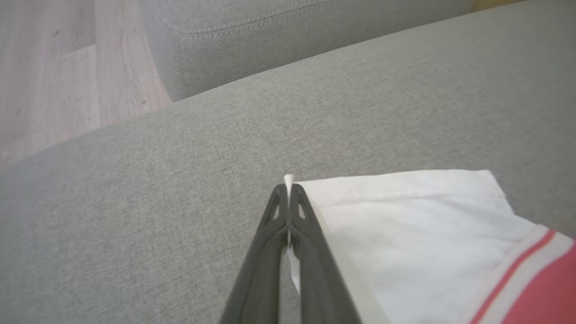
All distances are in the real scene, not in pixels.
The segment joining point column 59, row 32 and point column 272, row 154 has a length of 1161 mm.
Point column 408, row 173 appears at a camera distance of 139 mm.
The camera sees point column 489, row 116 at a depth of 156 mm.
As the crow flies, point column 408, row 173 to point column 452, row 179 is 27 mm.
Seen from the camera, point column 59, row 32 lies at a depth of 763 mm.
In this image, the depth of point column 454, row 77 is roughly 176 mm.
